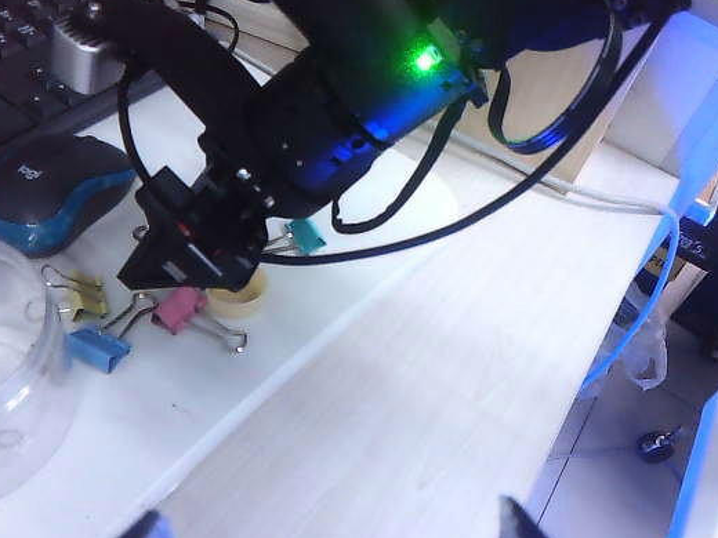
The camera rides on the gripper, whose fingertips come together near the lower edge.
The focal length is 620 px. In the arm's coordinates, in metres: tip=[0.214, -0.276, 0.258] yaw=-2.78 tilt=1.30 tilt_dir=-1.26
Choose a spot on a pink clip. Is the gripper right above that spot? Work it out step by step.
Pink clip: pixel (184, 302)
Spot straight below the gripper: below the picture
Error right in the picture ≈ -0.074 m
Error up in the picture ≈ 0.183 m
Picture right, in the arm's axes = (cos(yaw), sin(yaw)) = (cos(-2.78), sin(-2.78)) = (-0.935, -0.354)
Picture up, in the arm's axes = (-sin(yaw), cos(yaw)) = (0.354, -0.935)
Move = error right * picture right + error up * picture up = -0.074 * (-0.935, -0.354) + 0.183 * (0.354, -0.935) = (0.134, -0.145) m
New position = tip + move = (0.214, -0.276) + (0.134, -0.145) = (0.348, -0.421) m
Distance to move = sqrt(0.134^2 + (-0.145)^2) = 0.197 m
Lined up (within 0.02 m)? 0.197 >= 0.02, so no
